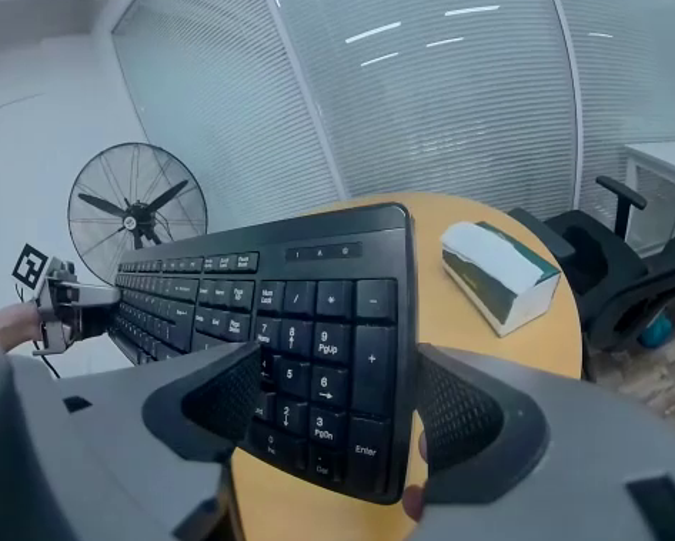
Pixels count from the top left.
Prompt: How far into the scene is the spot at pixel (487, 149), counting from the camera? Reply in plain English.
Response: Measured from the camera, the spot at pixel (487, 149) is 0.653 m away.

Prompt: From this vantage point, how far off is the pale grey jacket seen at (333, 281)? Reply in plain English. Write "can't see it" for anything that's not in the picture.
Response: can't see it

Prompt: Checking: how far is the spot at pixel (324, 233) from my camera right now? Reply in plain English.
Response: The depth at the spot at pixel (324, 233) is 0.109 m.

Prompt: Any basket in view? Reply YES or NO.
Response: NO.

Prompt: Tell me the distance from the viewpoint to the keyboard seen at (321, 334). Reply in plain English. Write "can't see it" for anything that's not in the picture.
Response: The depth at the keyboard seen at (321, 334) is 0.103 m.

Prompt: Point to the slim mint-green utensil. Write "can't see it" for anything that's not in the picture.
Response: can't see it

